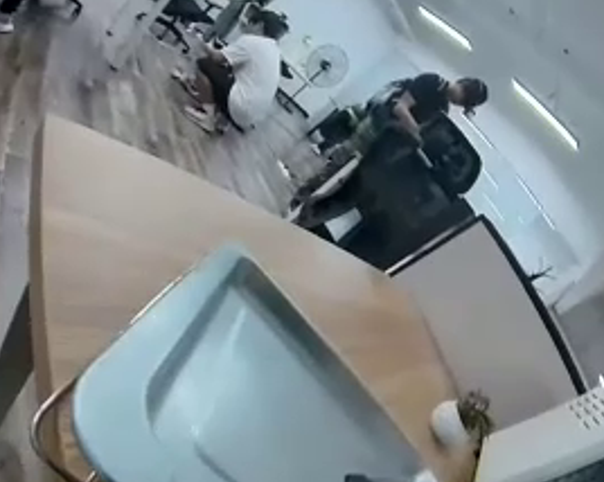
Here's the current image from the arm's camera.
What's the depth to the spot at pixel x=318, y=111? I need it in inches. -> About 212.3 in.
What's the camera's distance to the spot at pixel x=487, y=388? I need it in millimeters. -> About 670 mm.
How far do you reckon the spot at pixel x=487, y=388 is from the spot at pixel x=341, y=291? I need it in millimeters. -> About 506 mm.
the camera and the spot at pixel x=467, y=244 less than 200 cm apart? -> Yep.
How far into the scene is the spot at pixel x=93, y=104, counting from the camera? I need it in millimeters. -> About 1617 mm.
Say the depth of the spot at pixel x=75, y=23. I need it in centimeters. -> About 205.7 cm.
